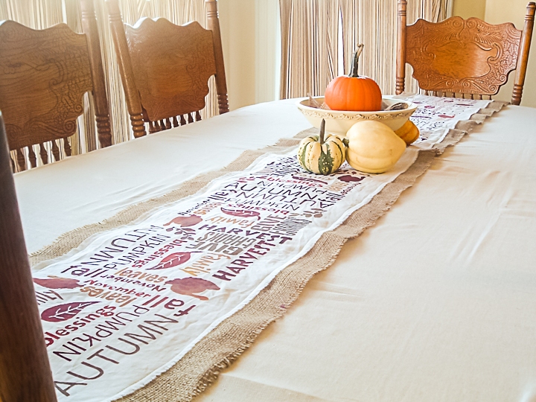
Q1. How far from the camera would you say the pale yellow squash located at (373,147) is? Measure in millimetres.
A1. 1771 millimetres

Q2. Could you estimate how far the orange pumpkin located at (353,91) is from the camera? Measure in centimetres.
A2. 191.6 centimetres

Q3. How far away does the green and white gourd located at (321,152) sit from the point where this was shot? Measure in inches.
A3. 70.1 inches

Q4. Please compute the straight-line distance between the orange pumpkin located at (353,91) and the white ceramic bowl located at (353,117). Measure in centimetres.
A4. 7.8 centimetres

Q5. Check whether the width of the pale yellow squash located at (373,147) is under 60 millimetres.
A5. No

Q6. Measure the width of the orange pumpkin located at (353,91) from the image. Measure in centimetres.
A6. 13.6 centimetres

